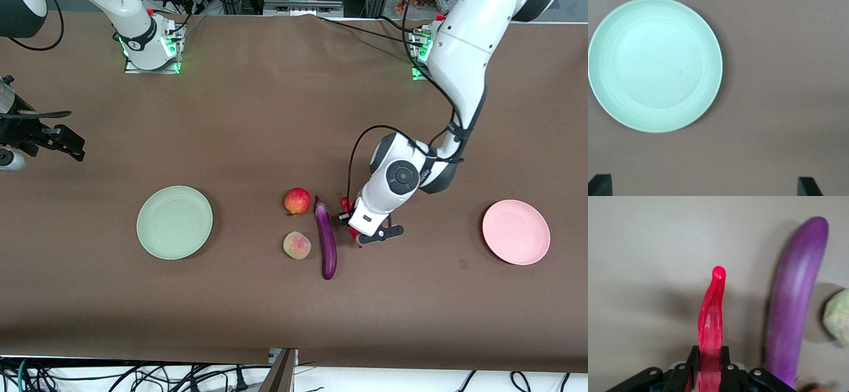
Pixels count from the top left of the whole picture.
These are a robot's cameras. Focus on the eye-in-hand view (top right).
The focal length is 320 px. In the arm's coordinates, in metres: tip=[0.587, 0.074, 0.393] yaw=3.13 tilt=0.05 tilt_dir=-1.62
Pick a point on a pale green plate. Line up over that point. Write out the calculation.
Pale green plate: at (655, 64)
Going straight down, the gripper lands at: (719, 88)
Gap right in the image ≈ -0.111 m
Gap up in the image ≈ 0.041 m
Image right, in the arm's axes = (cos(yaw), sin(yaw)) = (cos(3.13), sin(3.13)) = (-1.000, 0.012)
Image up, in the arm's axes = (-sin(yaw), cos(yaw)) = (-0.012, -1.000)
Move = gap right · image right + gap up · image up = -0.111 · (-1.000, 0.012) + 0.041 · (-0.012, -1.000) = (0.111, -0.042) m
Goal = tip + move = (0.587, 0.074) + (0.111, -0.042) = (0.698, 0.032) m
Distance to move = √(0.111² + (-0.042)²) = 0.119 m
Lined up already (within 0.02 m)? 0.119 ≥ 0.02, so no
